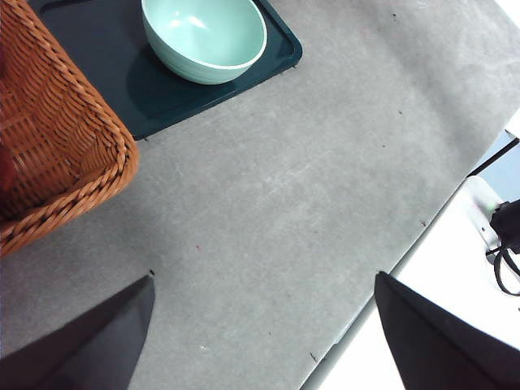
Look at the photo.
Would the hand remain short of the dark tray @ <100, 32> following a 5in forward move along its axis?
Yes
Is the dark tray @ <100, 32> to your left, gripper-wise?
Yes
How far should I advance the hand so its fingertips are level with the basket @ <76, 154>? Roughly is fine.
Still 18cm.
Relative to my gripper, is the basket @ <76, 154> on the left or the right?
For the basket @ <76, 154>, it's left.
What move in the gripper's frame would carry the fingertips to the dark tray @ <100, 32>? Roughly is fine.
The gripper should go 16cm to the left, 9cm up and 29cm forward.
